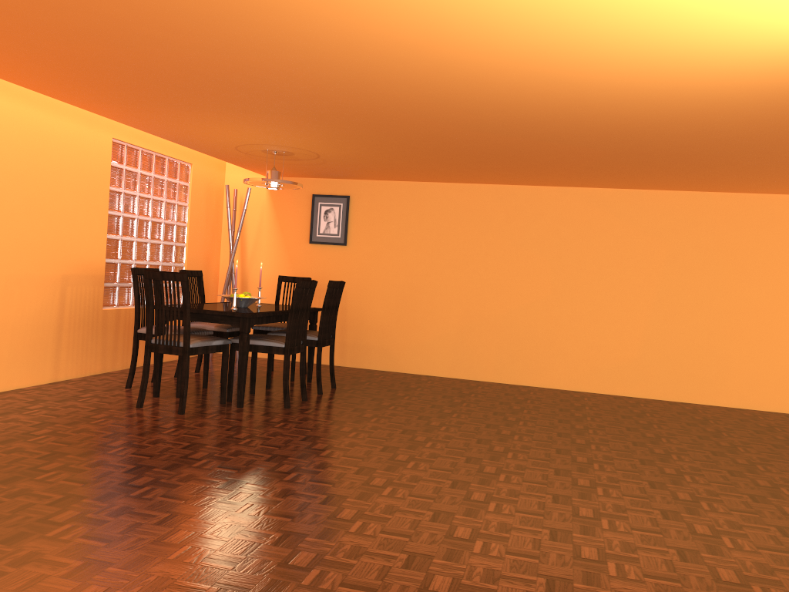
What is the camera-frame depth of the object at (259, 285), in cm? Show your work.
Opposite edges: (261, 262), (259, 306)
True size across the view ≈ 32.2 cm
Size in pixels = √((261 − 259)² + (306 − 262)²) = 44 px
Focal length ≈ 680 px
Depth = focal length × true size / size in pixels = 680 × 32.2 / 44 = 497.6 cm
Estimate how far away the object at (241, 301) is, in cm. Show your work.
Opposite edges: (220, 300), (258, 300)
True size across the view ≈ 26.2 cm
Size in pixels = 258 − 220 = 38 px
Depth = focal length × true size / size in pixels = 680 × 26.2 / 38 = 468.8 cm
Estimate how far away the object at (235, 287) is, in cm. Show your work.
Opposite edges: (236, 260), (234, 308)
True size across the view ≈ 31.3 cm
Size in pixels = √((236 − 234)² + (308 − 260)²) = 48 px
Depth = focal length × true size / size in pixels = 680 × 31.3 / 48 = 443.4 cm
